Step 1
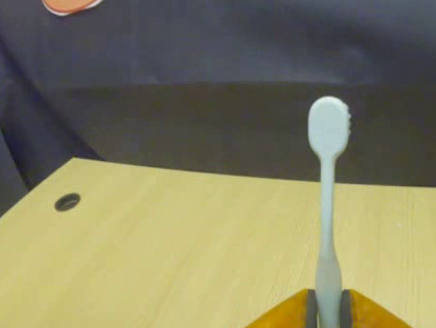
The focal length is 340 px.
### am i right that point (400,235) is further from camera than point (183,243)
no

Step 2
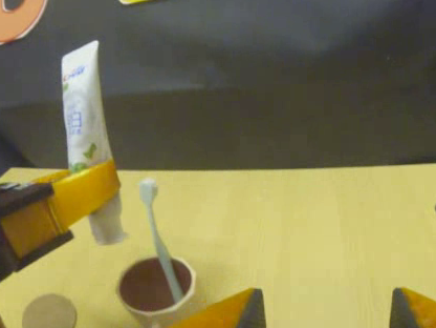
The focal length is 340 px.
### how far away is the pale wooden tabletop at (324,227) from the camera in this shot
45.0 cm

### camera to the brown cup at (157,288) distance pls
33.2 cm

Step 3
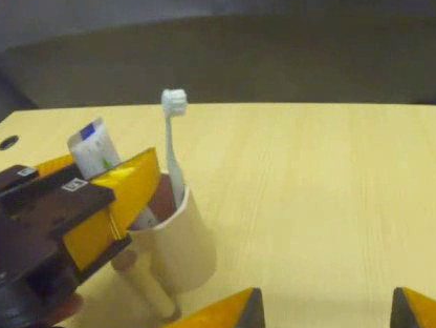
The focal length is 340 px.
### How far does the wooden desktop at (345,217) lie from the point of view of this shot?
34.5 cm

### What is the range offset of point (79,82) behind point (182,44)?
12.2 cm

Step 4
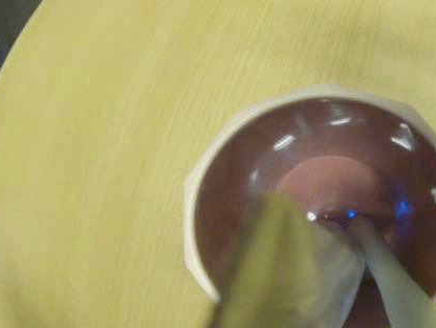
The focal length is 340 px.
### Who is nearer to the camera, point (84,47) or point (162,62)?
point (162,62)

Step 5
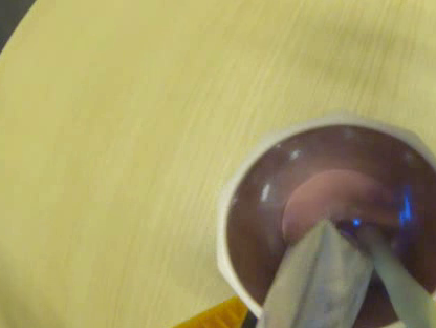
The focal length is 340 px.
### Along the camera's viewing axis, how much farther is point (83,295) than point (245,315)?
11.1 cm

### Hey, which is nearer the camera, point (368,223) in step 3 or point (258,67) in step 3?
point (368,223) in step 3

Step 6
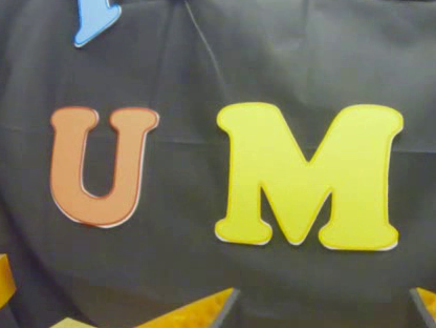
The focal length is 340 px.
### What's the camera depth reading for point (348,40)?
55.0 cm

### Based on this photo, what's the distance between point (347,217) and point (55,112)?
71.5 cm

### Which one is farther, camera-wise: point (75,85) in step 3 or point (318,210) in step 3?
point (75,85) in step 3

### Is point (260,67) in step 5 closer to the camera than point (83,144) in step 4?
yes

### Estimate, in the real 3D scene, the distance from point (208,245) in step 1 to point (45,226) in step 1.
30.8 cm

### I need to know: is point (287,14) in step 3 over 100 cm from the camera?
no

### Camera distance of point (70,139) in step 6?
74.9 cm

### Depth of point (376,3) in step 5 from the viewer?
19.6 cm

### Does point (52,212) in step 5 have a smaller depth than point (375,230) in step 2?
yes

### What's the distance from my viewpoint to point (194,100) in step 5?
22.6 cm

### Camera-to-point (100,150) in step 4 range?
26.1 cm

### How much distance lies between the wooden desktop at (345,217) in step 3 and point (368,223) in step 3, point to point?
2.7 cm

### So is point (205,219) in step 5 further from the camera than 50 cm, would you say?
no

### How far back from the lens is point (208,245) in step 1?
42.6 cm

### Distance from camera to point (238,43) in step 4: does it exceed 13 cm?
yes

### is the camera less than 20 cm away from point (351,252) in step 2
no

